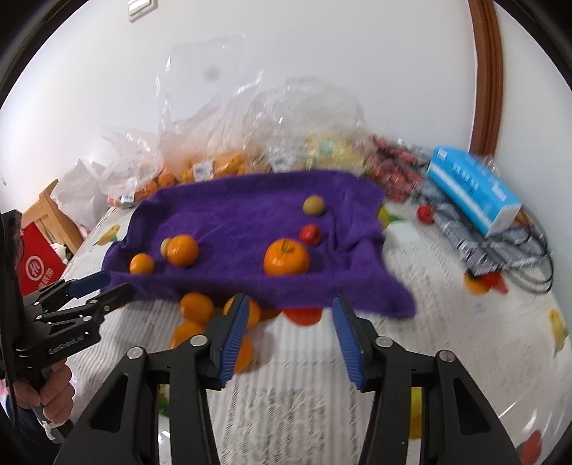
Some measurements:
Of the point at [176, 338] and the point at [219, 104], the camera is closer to the point at [176, 338].
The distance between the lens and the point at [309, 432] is 12cm.
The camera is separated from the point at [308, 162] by 32cm.
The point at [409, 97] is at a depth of 36cm.
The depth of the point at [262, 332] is 19cm.
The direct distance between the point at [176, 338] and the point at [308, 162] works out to 29cm.
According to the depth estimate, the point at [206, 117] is 29cm from the camera.
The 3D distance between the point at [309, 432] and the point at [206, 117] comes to 41cm.
